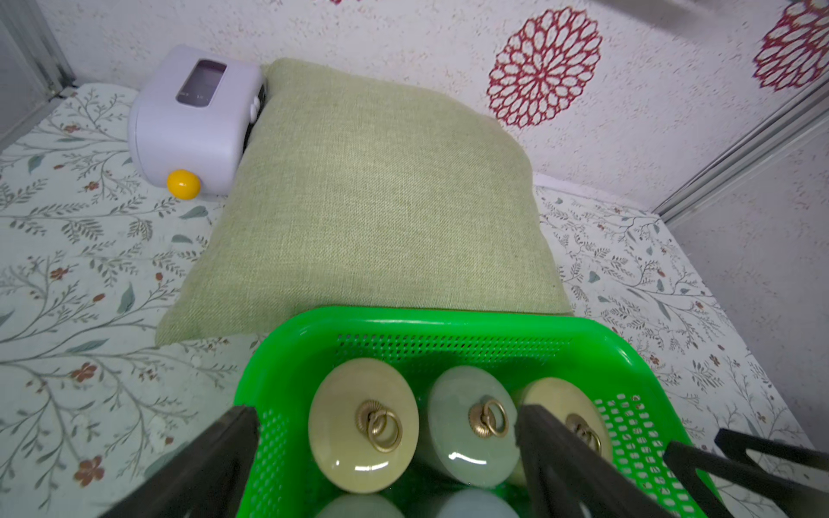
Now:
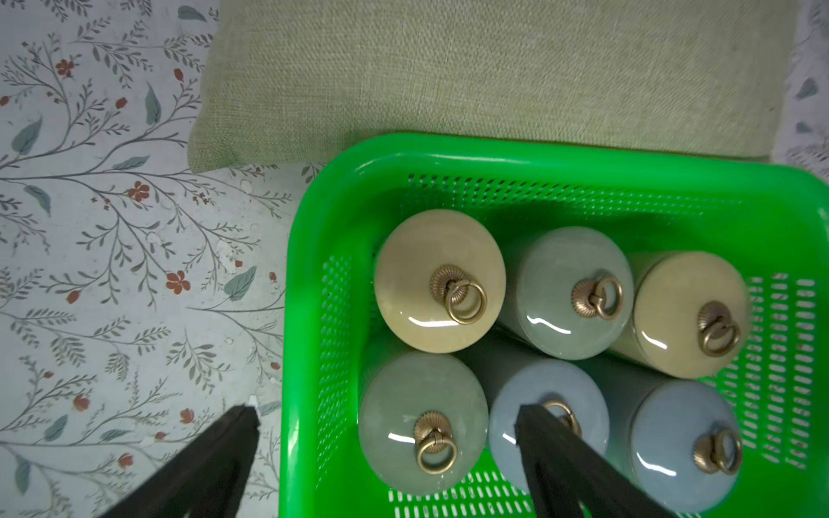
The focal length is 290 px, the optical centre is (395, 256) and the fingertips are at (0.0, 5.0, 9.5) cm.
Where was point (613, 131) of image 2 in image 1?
[468, 300]
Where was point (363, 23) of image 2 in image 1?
[306, 246]
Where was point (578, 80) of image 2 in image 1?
[437, 273]
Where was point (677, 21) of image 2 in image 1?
[480, 245]
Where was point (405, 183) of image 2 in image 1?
[334, 342]
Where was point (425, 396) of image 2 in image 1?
out of view
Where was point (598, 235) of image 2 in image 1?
[478, 370]
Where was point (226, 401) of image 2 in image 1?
out of view
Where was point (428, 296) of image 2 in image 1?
[354, 431]
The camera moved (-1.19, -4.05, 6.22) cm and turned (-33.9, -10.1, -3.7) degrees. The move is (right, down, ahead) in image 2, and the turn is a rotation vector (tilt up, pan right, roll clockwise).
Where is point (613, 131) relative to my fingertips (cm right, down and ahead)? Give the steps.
In image 1: (468, 300)
Lens distortion: small
Without the rotation = (468, 300) rotated by (33.9, 10.1, 3.7) degrees = (539, 123)
Shift in x = 539 - 613 = -74 px
Pixels from centre = 539 - 395 = 144 px
Depth = (focal length * move right - pixels from centre * move ahead) / shift = (290 * (-1.19) - 144 * 6.22) / (-74) = (-345.1 - 895.68) / (-74) = -1240.78 / (-74) = 16.8 cm
Right of the camera ≈ 12.8 cm
Down from the camera ≈ -6.8 cm
From the fingertips = (right, down, depth) - fingertips = (12.8, -6.8, 16.8) - (0.0, 5.0, 9.5) = (12.8, -11.8, 7.3) cm
Would closing now pinch that exact spot? no
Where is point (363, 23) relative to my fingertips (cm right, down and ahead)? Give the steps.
In image 1: (306, 246)
Lens distortion: small, but non-square pixels can throw off triangulation
Depth by eye ≈ 14.5 cm
Right of the camera ≈ -1.5 cm
Down from the camera ≈ -10.9 cm
From the fingertips = (right, down, depth) - fingertips = (-1.5, -10.9, 14.5) - (0.0, 5.0, 9.5) = (-1.5, -15.9, 5.0) cm
Would closing now pinch that exact spot? no
